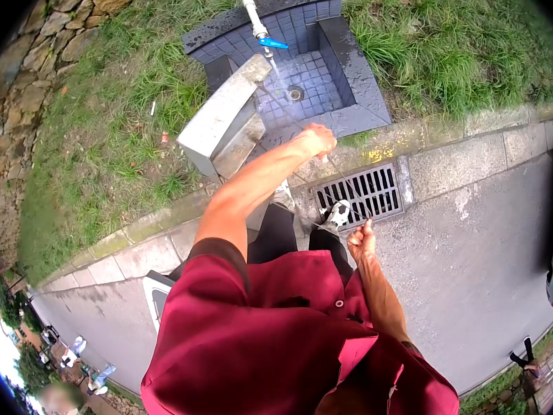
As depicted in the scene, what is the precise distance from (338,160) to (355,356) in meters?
1.001

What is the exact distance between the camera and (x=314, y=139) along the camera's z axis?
38.6 cm

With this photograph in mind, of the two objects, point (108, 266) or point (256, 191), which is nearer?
point (256, 191)

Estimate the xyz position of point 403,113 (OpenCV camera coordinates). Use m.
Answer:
(0.660, -0.501, 0.897)

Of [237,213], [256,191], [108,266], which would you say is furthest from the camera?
[108,266]

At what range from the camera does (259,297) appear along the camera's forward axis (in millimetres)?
408

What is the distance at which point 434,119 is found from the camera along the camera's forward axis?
2.808ft

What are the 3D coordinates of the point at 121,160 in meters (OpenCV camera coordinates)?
(-1.035, -0.323, 1.125)

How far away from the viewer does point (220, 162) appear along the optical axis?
721 mm

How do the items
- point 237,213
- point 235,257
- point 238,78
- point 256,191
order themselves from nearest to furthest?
point 235,257
point 237,213
point 256,191
point 238,78

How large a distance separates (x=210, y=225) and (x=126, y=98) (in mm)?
1314

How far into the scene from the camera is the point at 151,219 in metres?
1.361

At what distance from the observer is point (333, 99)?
94.6cm

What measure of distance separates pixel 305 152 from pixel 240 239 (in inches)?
7.99

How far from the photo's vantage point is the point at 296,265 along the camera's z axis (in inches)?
18.59

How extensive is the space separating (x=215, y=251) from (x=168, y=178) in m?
1.111

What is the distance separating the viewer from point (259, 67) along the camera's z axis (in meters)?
0.445

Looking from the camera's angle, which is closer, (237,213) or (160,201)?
(237,213)

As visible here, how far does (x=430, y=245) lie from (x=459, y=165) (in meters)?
0.565

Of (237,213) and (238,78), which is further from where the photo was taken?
(238,78)

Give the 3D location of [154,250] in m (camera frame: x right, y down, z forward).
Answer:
(-0.961, 0.328, 1.457)

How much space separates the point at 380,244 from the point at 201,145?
3.761 ft

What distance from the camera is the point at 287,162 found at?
0.344 m
